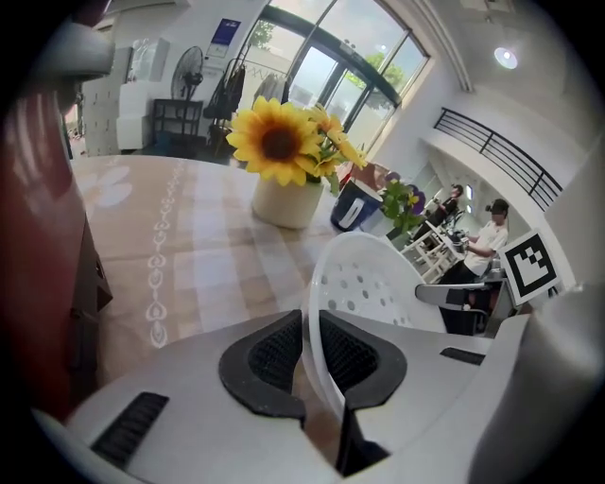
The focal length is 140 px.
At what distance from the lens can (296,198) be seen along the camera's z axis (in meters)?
0.177

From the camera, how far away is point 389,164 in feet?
11.329

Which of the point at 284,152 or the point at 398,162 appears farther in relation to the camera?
the point at 398,162

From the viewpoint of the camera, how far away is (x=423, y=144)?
305.8cm

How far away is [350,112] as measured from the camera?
8.016 feet

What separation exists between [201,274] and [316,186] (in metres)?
0.159

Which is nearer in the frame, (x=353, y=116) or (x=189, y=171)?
(x=189, y=171)

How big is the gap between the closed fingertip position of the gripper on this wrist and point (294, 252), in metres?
0.092

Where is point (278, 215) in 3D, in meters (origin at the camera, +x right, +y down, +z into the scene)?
(-0.040, -0.036, 0.193)

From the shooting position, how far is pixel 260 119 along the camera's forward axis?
11.2cm

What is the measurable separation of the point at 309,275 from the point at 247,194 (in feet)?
0.565

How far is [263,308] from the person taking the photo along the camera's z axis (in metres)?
0.124

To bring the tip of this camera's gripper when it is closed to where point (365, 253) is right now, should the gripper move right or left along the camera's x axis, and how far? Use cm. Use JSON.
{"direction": "right", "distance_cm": 5.3}

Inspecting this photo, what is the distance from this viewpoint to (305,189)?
0.553 feet

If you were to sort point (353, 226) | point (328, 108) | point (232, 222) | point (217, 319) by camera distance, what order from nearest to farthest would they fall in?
point (217, 319) → point (232, 222) → point (353, 226) → point (328, 108)

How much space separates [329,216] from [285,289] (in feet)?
0.646

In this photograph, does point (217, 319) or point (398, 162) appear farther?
point (398, 162)

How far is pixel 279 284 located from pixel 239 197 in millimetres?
157

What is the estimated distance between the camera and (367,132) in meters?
2.901

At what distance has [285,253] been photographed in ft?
0.599

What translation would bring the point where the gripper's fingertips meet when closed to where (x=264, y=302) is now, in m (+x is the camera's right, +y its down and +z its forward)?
(-0.049, 0.006, 0.019)

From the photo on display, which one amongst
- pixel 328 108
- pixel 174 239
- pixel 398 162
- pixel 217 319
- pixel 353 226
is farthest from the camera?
pixel 398 162

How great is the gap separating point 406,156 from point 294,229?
490.9cm

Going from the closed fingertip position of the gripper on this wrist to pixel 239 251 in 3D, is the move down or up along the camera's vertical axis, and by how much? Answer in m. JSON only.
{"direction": "up", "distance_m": 0.042}

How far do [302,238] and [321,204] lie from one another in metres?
0.146

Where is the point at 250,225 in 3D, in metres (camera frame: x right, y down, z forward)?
(-0.077, -0.022, 0.187)

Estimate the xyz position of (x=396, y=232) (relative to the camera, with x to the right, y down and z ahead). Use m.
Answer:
(0.584, -0.062, 0.853)
